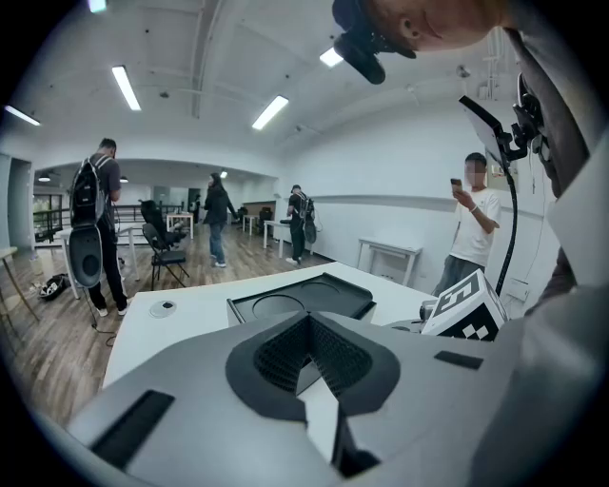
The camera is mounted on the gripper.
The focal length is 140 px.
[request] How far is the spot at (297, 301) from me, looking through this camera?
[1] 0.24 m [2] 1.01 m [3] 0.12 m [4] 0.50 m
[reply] [1] 0.24 m
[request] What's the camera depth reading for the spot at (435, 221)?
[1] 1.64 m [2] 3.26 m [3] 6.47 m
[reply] [1] 1.64 m
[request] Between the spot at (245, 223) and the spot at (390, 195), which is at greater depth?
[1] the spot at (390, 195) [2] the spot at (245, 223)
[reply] [2] the spot at (245, 223)
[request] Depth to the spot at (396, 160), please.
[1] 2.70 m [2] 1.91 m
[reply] [2] 1.91 m
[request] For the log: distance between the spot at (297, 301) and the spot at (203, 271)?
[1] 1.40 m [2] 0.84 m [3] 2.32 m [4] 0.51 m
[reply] [3] 2.32 m
